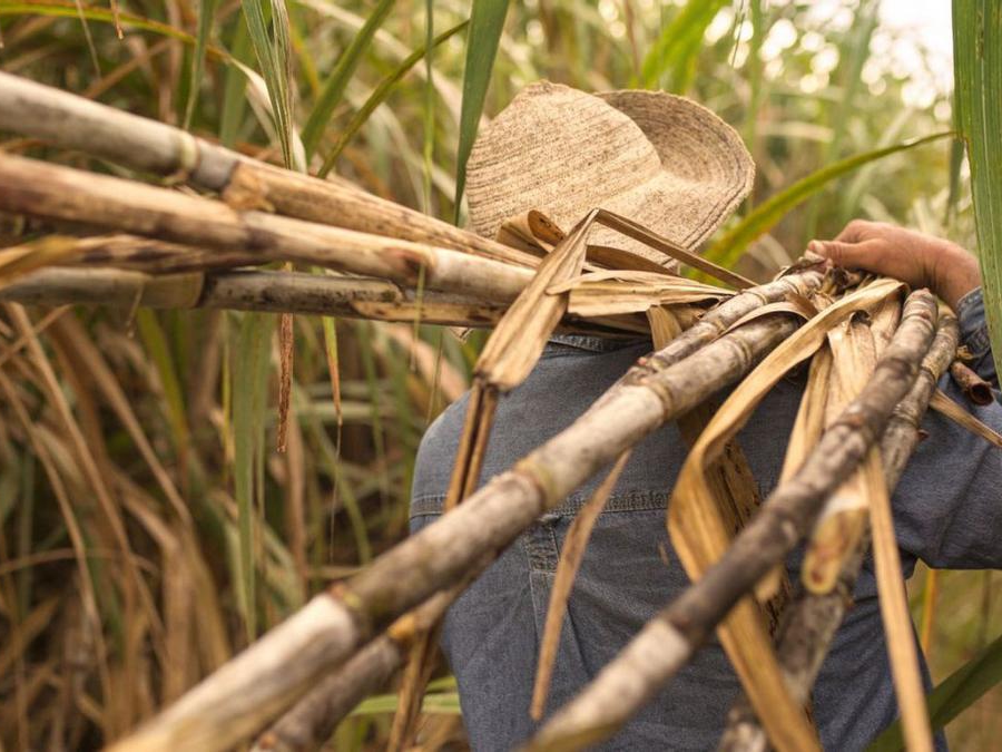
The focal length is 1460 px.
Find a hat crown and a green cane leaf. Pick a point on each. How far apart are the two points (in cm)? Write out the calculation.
Hat crown: pixel (608, 165), depth ≈ 167.6 cm
Green cane leaf: pixel (797, 197), depth ≈ 174.3 cm
Gap in the image plane ≈ 23.6 cm
Depth gap = 174.3 - 167.6 = 6.7 cm
Straight-line distance = sqrt(gap in the image plane^2 + depth gap^2) = sqrt(23.6^2 + 6.7^2) = 24.5 cm
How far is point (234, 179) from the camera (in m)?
1.016
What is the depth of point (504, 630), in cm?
169.5
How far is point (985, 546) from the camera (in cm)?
139.6
